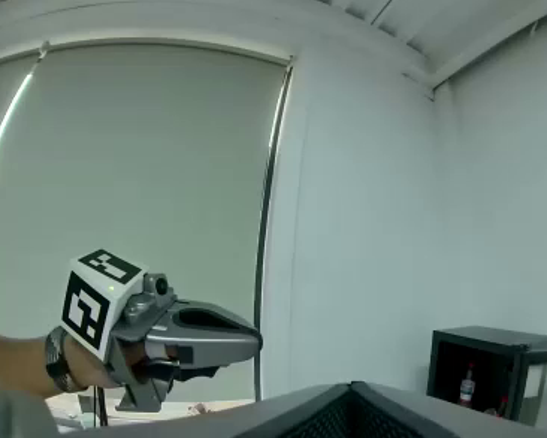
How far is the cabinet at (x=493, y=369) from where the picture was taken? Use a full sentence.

Looking through the camera, the cabinet at (x=493, y=369) is about 19.0 inches away.

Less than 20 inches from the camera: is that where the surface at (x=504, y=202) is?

no

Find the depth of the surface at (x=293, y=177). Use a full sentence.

The image puts the surface at (x=293, y=177) at a depth of 37.4 inches.

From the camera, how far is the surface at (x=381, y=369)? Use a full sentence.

The surface at (x=381, y=369) sits 31.6 inches from the camera.

